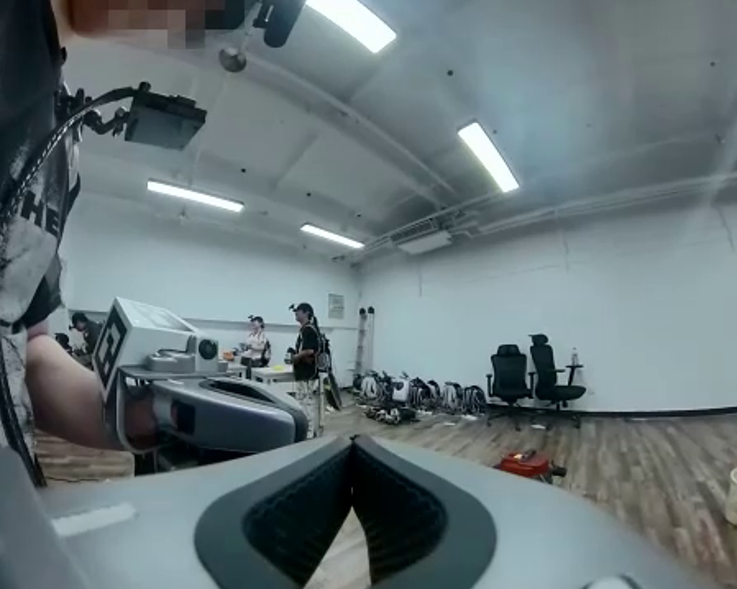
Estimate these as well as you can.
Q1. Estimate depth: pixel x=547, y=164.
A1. 3.03 metres

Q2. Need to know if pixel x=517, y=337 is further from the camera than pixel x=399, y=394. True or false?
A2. false

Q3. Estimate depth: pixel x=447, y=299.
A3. 4.55 metres

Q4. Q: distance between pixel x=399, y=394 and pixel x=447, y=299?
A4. 1.96 metres

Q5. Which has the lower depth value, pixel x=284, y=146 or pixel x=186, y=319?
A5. pixel x=284, y=146

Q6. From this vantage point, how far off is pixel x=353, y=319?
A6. 6.06 metres

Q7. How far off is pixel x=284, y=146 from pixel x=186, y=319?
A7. 3.09 metres

